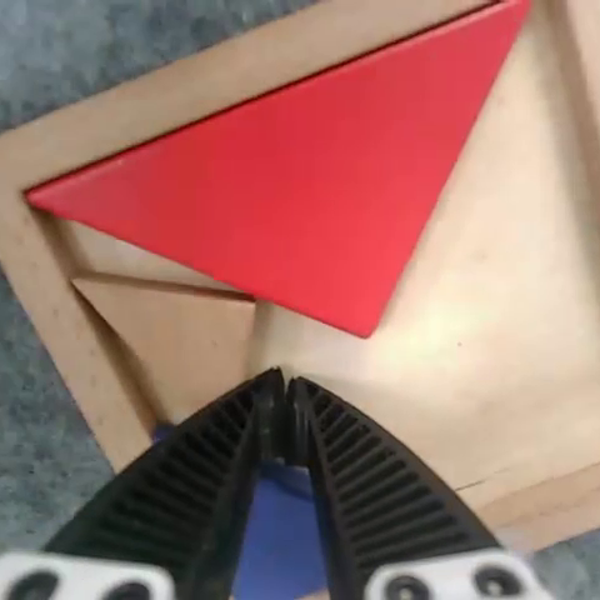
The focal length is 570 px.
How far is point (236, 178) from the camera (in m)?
0.11
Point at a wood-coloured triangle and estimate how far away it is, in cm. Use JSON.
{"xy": [184, 344], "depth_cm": 11.9}
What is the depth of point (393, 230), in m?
0.11
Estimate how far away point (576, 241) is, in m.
0.12
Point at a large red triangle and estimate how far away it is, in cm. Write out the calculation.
Position in the image: (289, 199)
Edges: (274, 90), (372, 331)
Size in pixels = √((372 - 274)² + (331 - 90)²) = 260 px
Real size ≈ 5.1 cm
Distance = focal length × real size / size in pixels = 570 × 5.1 / 260 = 11.2 cm
